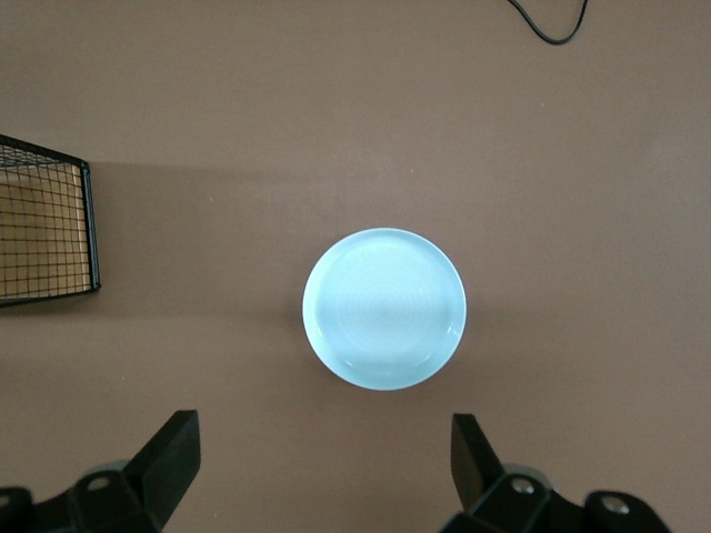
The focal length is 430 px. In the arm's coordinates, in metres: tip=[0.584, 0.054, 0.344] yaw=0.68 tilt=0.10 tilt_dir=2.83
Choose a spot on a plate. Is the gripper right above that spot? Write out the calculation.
Plate: at (383, 294)
Spot straight below the gripper: (362, 309)
Offset right in the picture: about 0.025 m
Offset up in the picture: about 0.017 m
Picture right, in the arm's axes = (cos(yaw), sin(yaw)) = (cos(0.68), sin(0.68)) = (0.778, 0.629)
Picture up, in the arm's axes = (-sin(yaw), cos(yaw)) = (-0.629, 0.778)
Move = offset right * picture right + offset up * picture up = 0.025 * (0.778, 0.629) + 0.017 * (-0.629, 0.778) = (0.009, 0.029) m
Goal = tip + move = (0.584, 0.054) + (0.009, 0.029) = (0.593, 0.083) m
Length of the move = sqrt(0.009^2 + 0.029^2) = 0.030 m
Lined up (within 0.02 m)? 0.030 >= 0.02, so no
